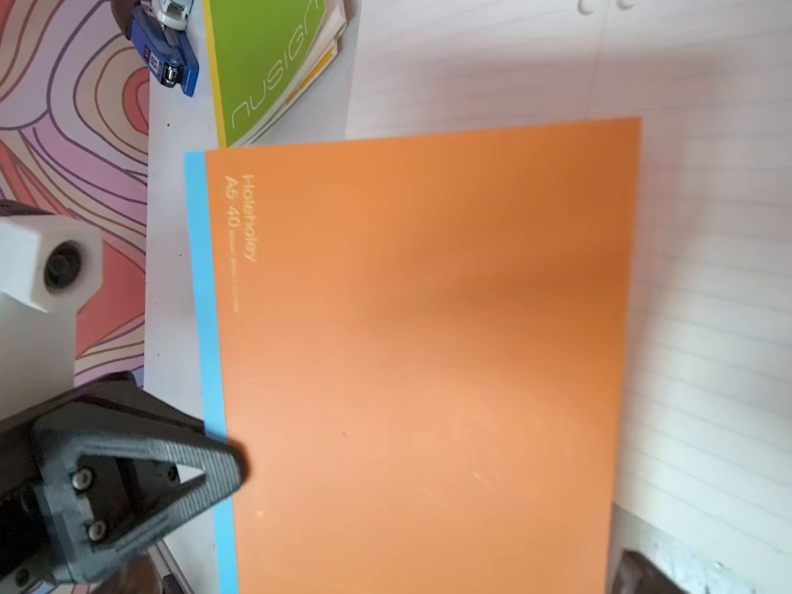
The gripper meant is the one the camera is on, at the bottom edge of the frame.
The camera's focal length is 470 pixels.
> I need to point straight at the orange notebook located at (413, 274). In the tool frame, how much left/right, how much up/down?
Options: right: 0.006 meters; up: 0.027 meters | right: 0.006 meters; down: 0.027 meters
right: 0.006 meters; up: 0.027 meters
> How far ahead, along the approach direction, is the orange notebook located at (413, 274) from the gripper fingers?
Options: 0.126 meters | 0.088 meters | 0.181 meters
0.088 meters
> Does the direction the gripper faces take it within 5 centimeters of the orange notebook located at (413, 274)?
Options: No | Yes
Yes
